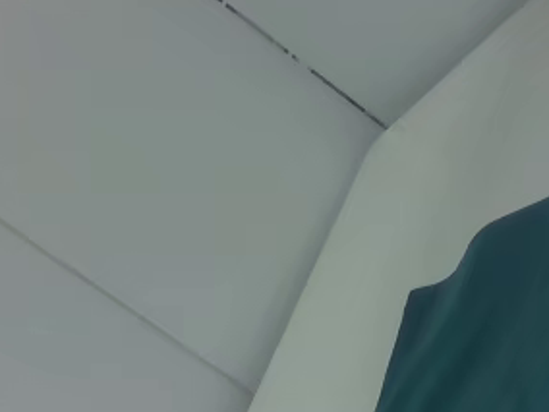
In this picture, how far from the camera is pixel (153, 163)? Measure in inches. Approx. 46.2 inches
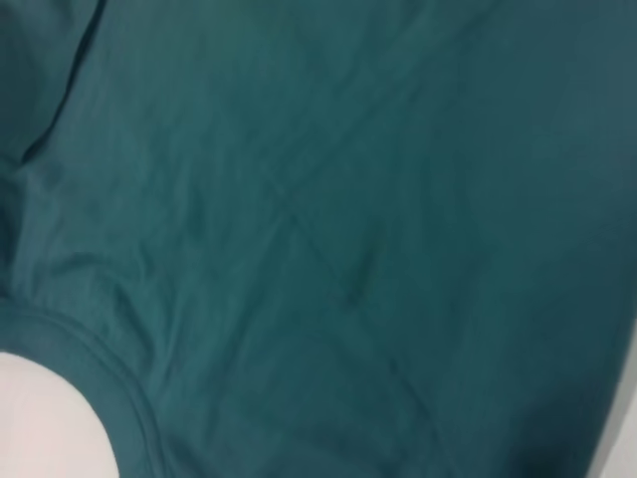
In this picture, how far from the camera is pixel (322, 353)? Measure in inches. Approx. 9.4 inches
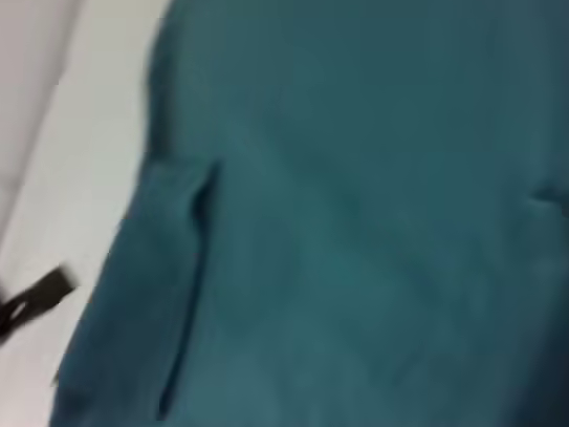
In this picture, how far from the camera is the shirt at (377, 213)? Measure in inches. Approx. 12.5 inches
